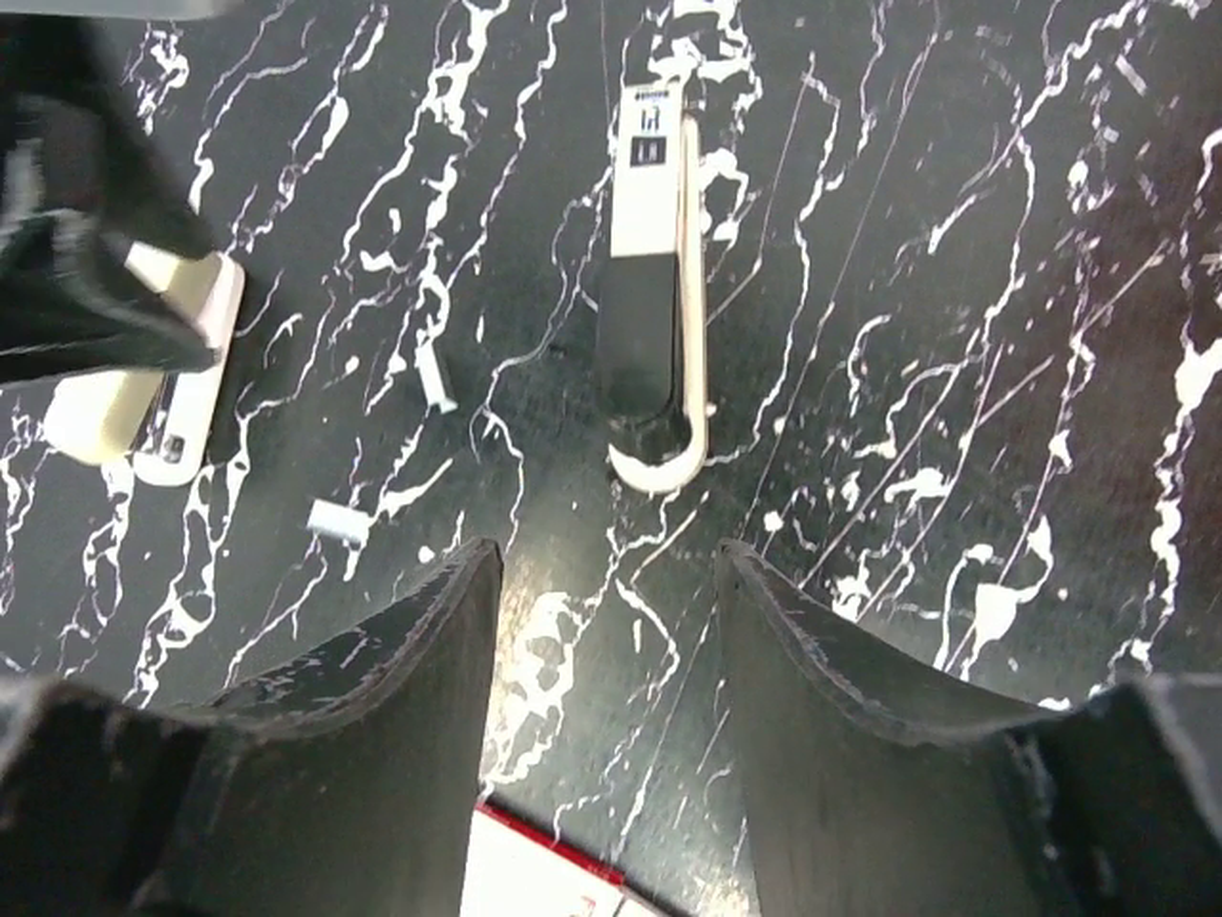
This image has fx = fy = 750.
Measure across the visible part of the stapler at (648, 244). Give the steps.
Physical span: about 15.3 cm
Edge pixels: (646, 87), (653, 492)
Apparent span = sqrt((653 - 646)^2 + (492 - 87)^2) = 405 px
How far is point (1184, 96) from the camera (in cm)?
27.5
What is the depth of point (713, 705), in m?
0.267
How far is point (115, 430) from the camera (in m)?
0.282
